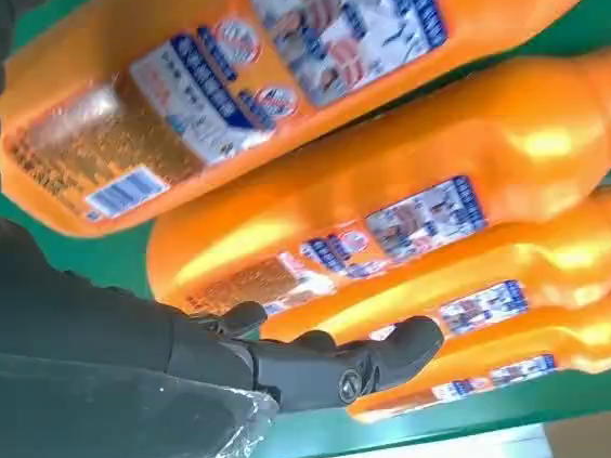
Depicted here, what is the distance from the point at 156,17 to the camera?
154 mm

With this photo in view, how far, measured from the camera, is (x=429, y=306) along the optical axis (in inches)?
11.65

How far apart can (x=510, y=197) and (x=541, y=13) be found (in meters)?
0.089

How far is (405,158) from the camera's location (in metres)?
0.209

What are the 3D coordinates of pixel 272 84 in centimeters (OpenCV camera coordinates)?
(-1.2, -5.1, 16.5)

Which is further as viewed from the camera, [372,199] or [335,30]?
[372,199]

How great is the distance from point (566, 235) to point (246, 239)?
0.592 feet

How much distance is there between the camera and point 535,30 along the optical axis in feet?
0.500

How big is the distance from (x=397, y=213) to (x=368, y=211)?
1.4 cm

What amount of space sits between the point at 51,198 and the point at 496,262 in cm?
23.2

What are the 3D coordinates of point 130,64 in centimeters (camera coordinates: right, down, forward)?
(-6.0, -5.7, 16.2)

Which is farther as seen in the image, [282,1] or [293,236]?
[293,236]

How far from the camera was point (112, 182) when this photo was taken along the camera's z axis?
190mm

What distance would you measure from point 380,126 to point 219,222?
0.092 metres

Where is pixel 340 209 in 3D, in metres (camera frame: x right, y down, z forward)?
(0.017, -0.009, 0.223)

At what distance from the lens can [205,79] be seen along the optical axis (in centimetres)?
16.4

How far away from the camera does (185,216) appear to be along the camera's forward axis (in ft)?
0.803

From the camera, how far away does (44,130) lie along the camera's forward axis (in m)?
0.176

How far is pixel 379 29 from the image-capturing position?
15.2cm

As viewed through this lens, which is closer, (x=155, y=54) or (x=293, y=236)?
(x=155, y=54)

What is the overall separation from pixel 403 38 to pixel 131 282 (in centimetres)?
27.2
